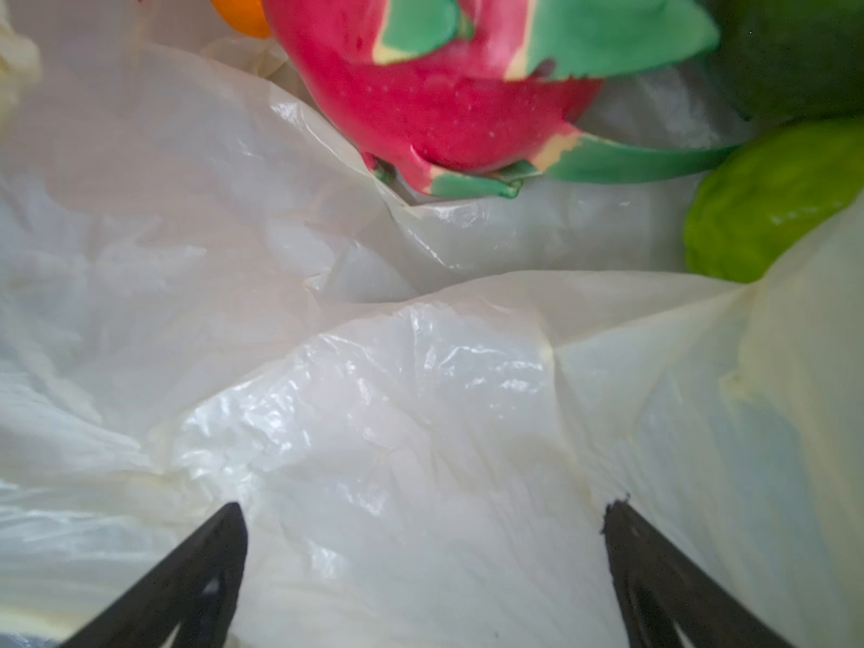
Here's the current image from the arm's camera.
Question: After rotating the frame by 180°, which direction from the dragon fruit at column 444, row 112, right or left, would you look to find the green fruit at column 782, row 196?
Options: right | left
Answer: left

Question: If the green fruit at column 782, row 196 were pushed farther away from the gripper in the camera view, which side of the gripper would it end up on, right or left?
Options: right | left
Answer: right

